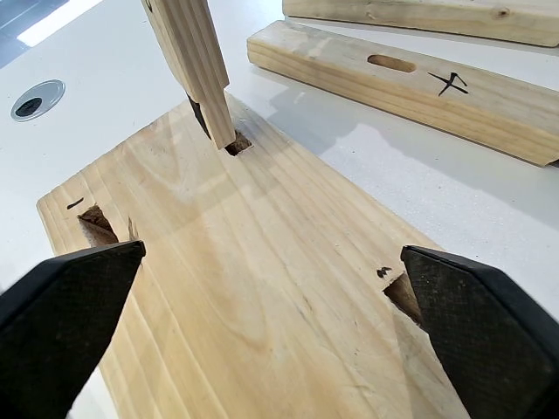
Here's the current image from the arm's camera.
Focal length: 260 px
**Question:** How much distance separates the camera from the spot at (x=120, y=56)? No need to be exact. Use a full sentence.
**Answer:** In camera coordinates, the spot at (x=120, y=56) has a depth of 28 centimeters.

**Question:** How much distance separates the camera from the spot at (x=361, y=65)? No need to be exact. Use a full sentence.
**Answer:** In camera coordinates, the spot at (x=361, y=65) has a depth of 18 centimeters.

**Question:** How much distance separates the camera from the spot at (x=215, y=187)? No need to be exact. Use a full sentence.
**Answer:** In camera coordinates, the spot at (x=215, y=187) has a depth of 15 centimeters.

**Question:** How much distance separates the camera from the spot at (x=171, y=150)? No need to be exact. Use a full sentence.
**Answer:** In camera coordinates, the spot at (x=171, y=150) has a depth of 17 centimeters.

**Question:** How much distance separates the camera from the spot at (x=148, y=76)? No need to be exact. Use a full sentence.
**Answer:** In camera coordinates, the spot at (x=148, y=76) has a depth of 25 centimeters.

